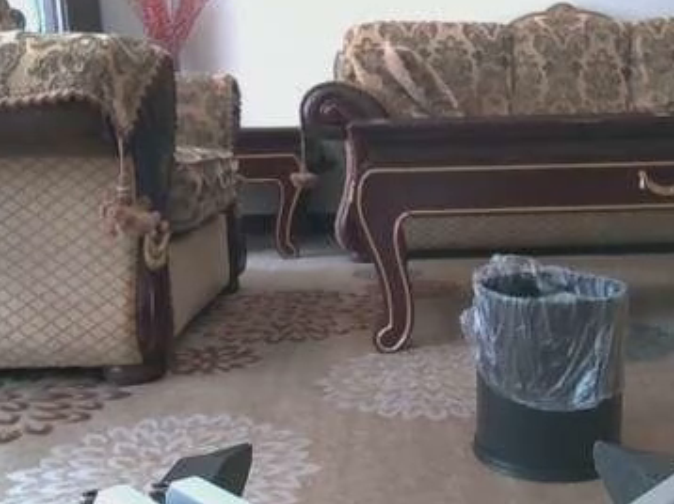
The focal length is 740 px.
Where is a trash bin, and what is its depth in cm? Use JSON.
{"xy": [545, 326], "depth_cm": 98.5}
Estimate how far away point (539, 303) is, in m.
0.981
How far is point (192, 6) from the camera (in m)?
3.369
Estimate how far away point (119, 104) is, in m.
1.240
